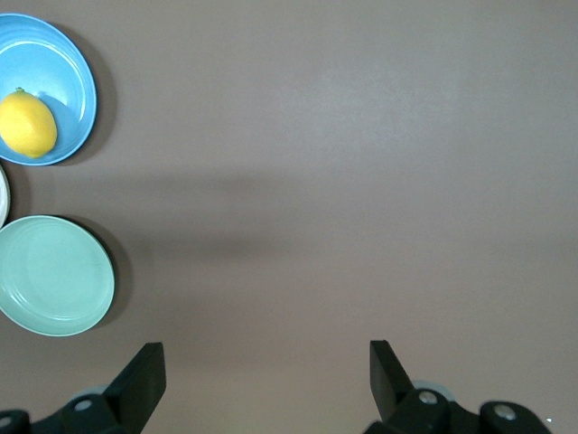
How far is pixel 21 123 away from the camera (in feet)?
1.478

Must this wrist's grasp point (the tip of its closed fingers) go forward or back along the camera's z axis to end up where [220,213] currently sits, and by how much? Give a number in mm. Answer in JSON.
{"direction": "forward", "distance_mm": 371}

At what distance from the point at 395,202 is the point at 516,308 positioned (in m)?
0.269

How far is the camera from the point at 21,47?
483 mm

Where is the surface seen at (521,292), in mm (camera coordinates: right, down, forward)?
(368, 118, 552)

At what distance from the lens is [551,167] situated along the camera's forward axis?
512 mm

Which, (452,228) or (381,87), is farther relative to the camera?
(452,228)

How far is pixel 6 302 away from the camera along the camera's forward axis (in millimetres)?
552

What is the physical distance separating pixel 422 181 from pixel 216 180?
30.7 cm

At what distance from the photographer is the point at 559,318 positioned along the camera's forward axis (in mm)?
560

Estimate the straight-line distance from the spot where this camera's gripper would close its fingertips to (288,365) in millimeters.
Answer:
460

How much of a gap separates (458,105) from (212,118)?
354mm

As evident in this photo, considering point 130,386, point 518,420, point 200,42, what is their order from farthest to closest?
point 200,42 → point 130,386 → point 518,420

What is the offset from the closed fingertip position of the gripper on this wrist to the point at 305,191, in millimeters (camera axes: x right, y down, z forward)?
(33, -100, 361)

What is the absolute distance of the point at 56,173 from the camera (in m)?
0.526

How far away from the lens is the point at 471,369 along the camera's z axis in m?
0.580

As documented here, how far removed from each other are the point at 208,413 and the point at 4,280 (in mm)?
397

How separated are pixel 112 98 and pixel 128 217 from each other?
17.7cm

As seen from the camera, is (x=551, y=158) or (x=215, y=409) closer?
(x=551, y=158)

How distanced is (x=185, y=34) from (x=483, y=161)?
46.5 cm

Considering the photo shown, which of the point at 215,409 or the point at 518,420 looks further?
the point at 215,409

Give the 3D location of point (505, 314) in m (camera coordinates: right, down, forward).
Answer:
(0.346, 0.155, 0.560)

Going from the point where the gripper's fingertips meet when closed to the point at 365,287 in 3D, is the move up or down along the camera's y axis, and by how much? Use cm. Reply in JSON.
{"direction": "down", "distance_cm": 4.9}

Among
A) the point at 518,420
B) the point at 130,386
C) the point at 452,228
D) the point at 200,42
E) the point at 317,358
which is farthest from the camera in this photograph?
the point at 317,358

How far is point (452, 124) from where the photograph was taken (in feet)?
1.647

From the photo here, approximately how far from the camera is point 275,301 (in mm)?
562

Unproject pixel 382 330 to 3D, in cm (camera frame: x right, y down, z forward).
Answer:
(14.9, 18.3, 56.9)
